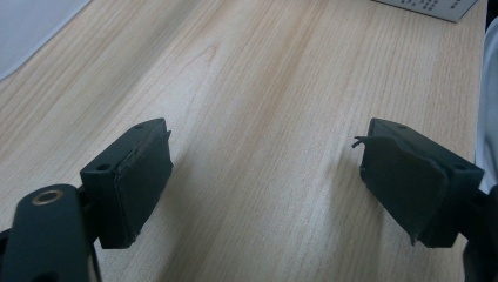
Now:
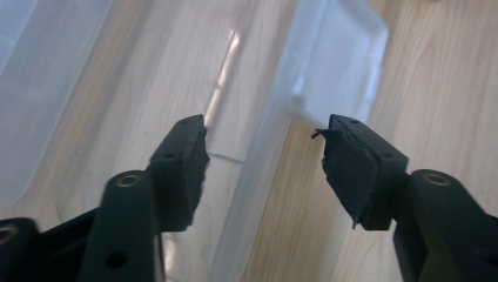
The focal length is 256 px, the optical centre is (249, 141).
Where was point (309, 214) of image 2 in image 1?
[135, 22]
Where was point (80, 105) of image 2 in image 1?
out of view
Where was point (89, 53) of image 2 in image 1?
out of view
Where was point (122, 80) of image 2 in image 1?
out of view
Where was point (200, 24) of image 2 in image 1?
out of view
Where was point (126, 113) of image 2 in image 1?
out of view
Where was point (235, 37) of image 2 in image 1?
out of view
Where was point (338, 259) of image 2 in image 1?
[152, 68]
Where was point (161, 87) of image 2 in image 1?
out of view
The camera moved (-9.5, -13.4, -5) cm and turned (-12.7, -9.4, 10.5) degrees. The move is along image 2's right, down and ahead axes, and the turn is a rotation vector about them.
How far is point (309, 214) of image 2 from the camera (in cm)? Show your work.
Match in image 1: (135, 22)
Lens distortion: small
Without the rotation = (135, 22) rotated by (12.7, 9.4, -10.5) degrees = (146, -23)
Shift in y = -23 - 214 = -237 px
Pixels from centre = -23 - 141 = -164 px
Depth = (focal length × move down - pixels from centre × move ahead) / shift = (256 × (-13.4) - (-164) × (-5)) / (-237) = (-3430.4 - 820) / (-237) = -4250.4 / (-237) = 17.9 cm
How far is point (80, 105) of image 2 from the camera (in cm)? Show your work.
Match in image 1: out of view, so can't triangulate
Depth ≈ 23.6 cm
